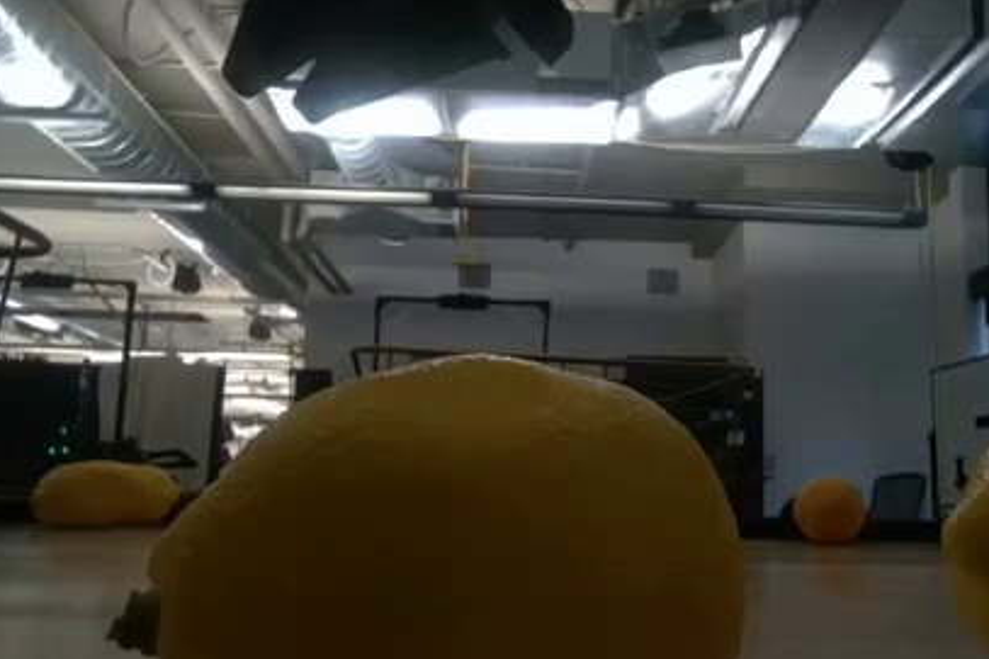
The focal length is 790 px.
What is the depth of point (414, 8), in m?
0.279
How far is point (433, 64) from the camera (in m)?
0.281
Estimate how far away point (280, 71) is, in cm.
24.8
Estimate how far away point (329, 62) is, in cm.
28.5
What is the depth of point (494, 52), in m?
0.290
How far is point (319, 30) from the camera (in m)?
0.231
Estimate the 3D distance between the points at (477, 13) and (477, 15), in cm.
1.3
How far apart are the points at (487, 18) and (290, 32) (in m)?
0.088
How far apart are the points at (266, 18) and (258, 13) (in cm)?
0.3
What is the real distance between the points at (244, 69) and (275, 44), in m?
0.015
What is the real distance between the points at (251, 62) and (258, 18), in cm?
1.3
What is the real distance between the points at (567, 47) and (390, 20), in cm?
7.9
